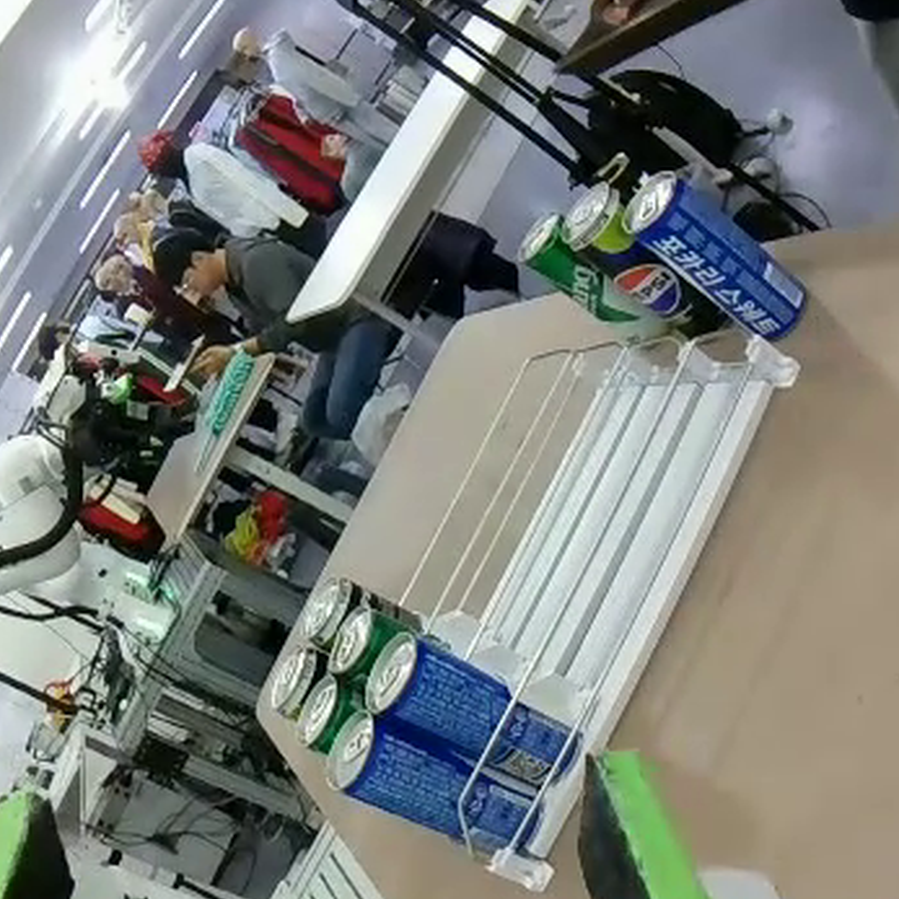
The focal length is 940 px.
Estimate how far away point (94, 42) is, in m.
4.350
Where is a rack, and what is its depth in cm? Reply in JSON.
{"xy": [571, 568], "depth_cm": 69.7}
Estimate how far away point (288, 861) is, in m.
3.018
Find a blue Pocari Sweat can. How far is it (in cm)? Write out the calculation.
Location: (387, 770)
Edge pixels: (335, 745), (532, 833)
Apparent span = sqrt((532 - 335)**2 + (833 - 745)**2) = 216 px
True span ~ 13.5 cm
Distance from the camera = focal length * true span / apparent span = 940 * 13.5 / 216 = 58.8 cm
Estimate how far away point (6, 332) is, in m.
4.865
